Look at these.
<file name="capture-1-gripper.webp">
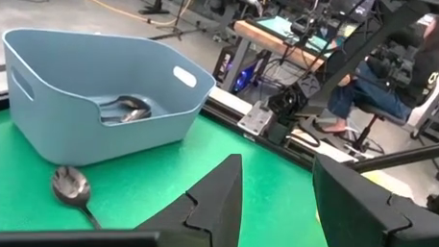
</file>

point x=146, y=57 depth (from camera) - 59.1 cm
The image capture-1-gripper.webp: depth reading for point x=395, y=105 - 208.6 cm
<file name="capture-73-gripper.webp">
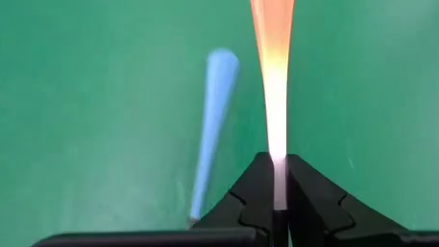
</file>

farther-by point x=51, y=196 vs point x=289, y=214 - 6.5 cm
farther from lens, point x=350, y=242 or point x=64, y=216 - point x=64, y=216
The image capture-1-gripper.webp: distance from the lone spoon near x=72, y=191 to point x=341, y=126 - 244.6 cm
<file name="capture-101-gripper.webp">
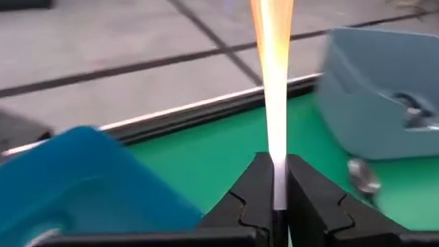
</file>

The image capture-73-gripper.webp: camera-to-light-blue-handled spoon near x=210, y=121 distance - 16.9 cm
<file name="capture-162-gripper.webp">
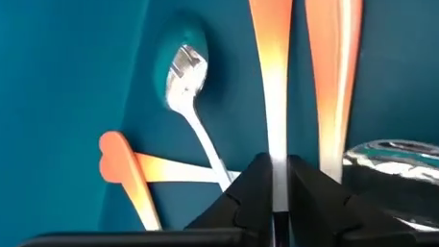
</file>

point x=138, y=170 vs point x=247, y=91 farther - point x=138, y=170
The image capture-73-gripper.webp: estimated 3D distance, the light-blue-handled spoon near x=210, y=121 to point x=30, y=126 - 9.1 cm
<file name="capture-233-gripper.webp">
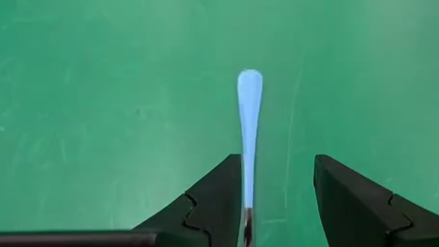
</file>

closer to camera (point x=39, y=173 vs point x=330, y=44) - point x=39, y=173
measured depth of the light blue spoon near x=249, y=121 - 20.6 cm
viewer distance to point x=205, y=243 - 5.6 cm
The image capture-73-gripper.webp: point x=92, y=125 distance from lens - 16.7 cm
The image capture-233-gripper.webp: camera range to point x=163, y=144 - 20.3 cm
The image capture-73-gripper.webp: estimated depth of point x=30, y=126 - 16.6 cm
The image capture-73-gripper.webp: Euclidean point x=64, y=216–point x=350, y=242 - 14.0 cm
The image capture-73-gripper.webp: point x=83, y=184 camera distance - 15.7 cm
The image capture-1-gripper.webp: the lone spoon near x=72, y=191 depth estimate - 37.1 cm
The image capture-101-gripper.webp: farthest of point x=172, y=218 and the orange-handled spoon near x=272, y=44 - point x=172, y=218
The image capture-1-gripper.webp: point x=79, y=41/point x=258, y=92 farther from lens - point x=258, y=92
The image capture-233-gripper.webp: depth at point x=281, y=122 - 20.5 cm
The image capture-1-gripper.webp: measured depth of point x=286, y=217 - 48.0 cm
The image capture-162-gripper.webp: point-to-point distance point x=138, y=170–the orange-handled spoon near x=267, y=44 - 8.3 cm
